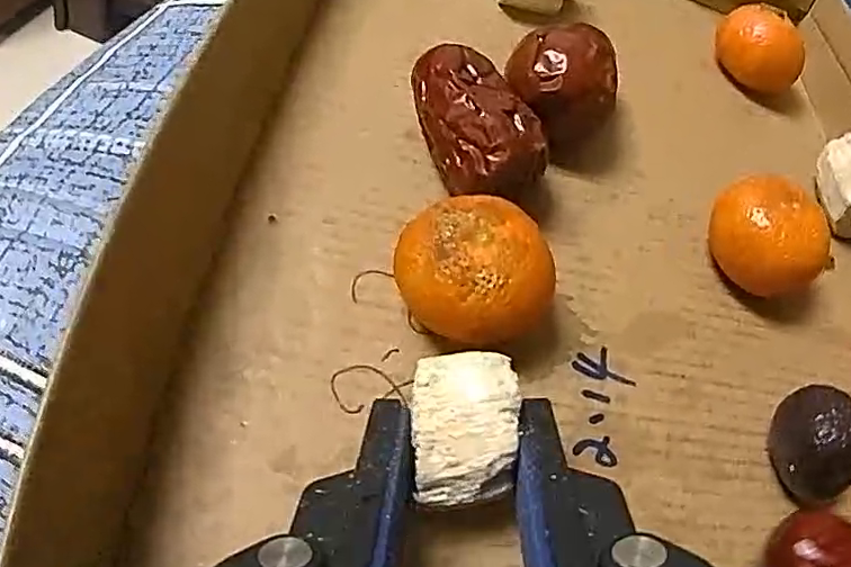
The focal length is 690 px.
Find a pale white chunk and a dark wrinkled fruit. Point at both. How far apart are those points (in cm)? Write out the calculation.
Pale white chunk: at (464, 429), depth ~ 11.6 cm
Dark wrinkled fruit: at (818, 442), depth ~ 12.8 cm
Gap in the image plane ~ 7.5 cm
Depth gap = 12.8 - 11.6 = 1.2 cm
Distance = sqrt(gap in the image plane**2 + depth gap**2) = sqrt(7.5**2 + 1.2**2) = 7.6 cm
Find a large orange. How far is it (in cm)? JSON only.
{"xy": [475, 271], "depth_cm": 12.8}
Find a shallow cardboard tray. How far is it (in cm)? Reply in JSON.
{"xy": [107, 271], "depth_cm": 10.2}
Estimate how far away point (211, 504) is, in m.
0.114
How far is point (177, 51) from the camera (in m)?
0.188
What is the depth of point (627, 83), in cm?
21.8
